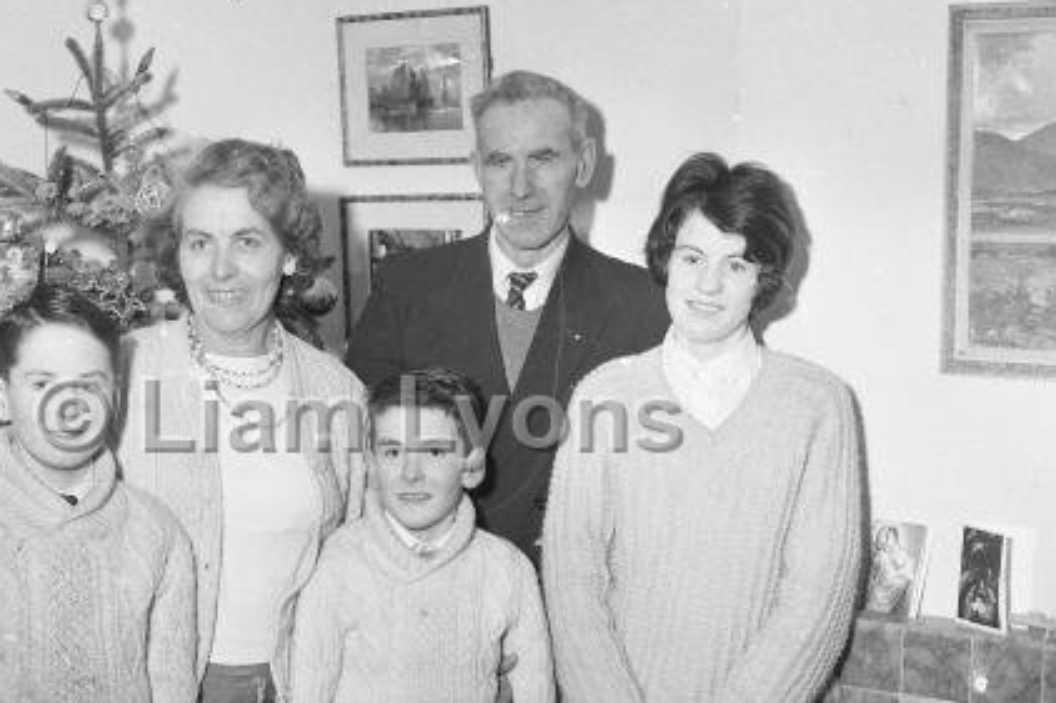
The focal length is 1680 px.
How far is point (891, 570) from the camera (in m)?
2.785
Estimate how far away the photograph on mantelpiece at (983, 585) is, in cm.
270.9
